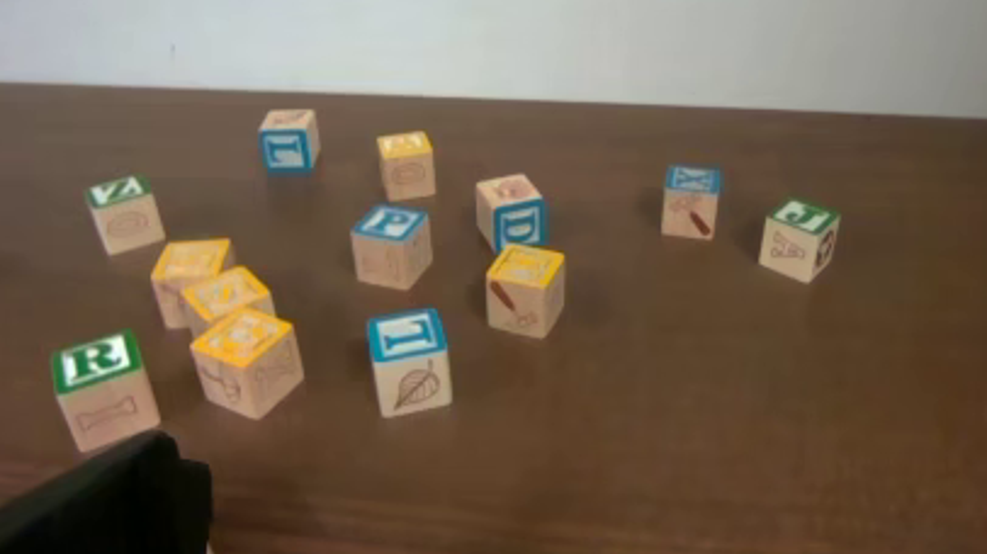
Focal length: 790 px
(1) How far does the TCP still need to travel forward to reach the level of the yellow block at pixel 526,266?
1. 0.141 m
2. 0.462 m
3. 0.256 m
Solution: 3. 0.256 m
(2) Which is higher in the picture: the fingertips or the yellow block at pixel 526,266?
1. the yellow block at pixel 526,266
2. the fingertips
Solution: 1. the yellow block at pixel 526,266
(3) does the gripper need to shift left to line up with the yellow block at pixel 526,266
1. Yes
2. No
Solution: 1. Yes
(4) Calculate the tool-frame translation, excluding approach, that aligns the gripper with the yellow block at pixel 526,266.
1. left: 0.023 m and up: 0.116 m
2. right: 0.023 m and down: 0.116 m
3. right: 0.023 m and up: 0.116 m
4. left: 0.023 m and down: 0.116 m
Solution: 4. left: 0.023 m and down: 0.116 m
